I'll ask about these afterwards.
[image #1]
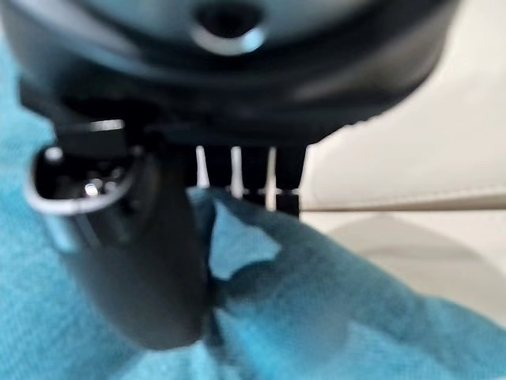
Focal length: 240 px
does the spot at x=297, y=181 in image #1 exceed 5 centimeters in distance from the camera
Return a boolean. True
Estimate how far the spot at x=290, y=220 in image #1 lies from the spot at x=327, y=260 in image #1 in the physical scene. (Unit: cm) About 2.2 centimeters
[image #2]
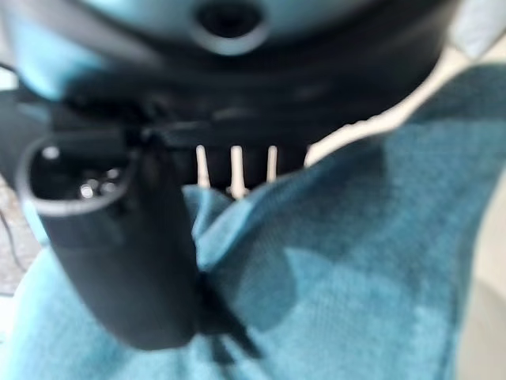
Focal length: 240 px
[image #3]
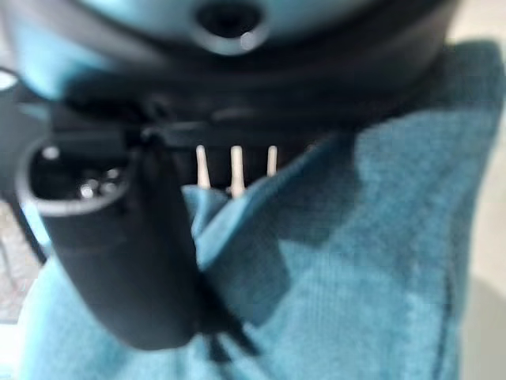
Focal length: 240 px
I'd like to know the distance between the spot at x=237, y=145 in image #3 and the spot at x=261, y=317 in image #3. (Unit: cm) About 6.2 centimeters
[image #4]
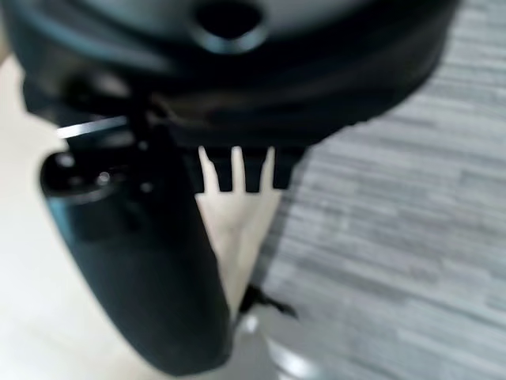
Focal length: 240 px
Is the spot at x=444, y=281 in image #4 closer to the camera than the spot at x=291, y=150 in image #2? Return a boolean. False
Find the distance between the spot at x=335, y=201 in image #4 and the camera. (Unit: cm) About 67.8 centimeters
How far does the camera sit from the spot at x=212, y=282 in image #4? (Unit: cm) About 8.0 centimeters
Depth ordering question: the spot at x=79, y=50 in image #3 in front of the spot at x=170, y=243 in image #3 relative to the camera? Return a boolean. True
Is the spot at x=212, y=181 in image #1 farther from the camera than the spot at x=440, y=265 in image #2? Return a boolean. True
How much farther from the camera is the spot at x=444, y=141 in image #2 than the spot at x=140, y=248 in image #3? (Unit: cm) 3.0 centimeters
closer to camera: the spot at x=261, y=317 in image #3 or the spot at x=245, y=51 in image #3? The spot at x=245, y=51 in image #3
